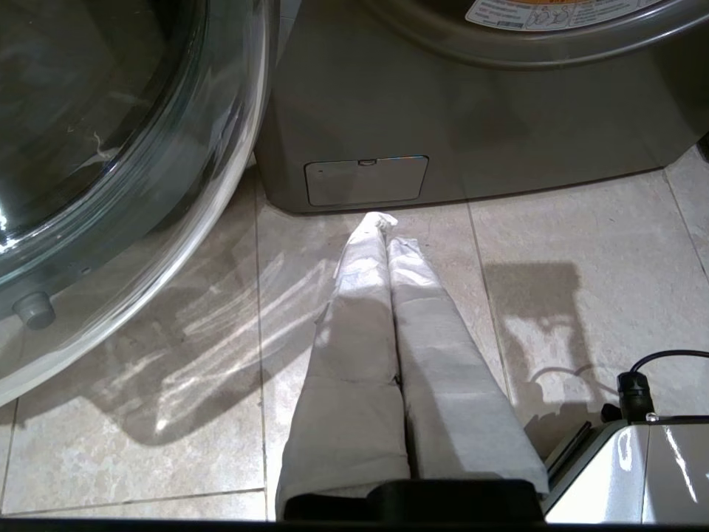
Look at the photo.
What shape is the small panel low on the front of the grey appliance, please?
The small panel is roughly rectangular.

please estimate depth for point x=123, y=505
Tell me briefly.
The camera is separated from point x=123, y=505 by 60.3 centimeters.

is the camera less than 50 centimeters away from the pale tiled floor at pixel x=163, y=414
Write 1 for yes and 0 for no.
0

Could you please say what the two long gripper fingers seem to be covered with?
Pale, wrinkled fabric

Depth to point x=443, y=83, please. Tell me briefly.
Measured from the camera, point x=443, y=83 is 51.2 centimeters away.

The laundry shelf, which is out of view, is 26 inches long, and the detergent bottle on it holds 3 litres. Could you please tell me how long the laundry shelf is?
The laundry shelf is 26 inches long.

Report the point-to-point distance between point x=123, y=505 and the pale tiled floor at pixel x=163, y=414. Use a full sentence.
The actual distance between point x=123, y=505 and the pale tiled floor at pixel x=163, y=414 is close to 12.0 centimeters.

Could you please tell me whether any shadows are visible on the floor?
Yes, there are.

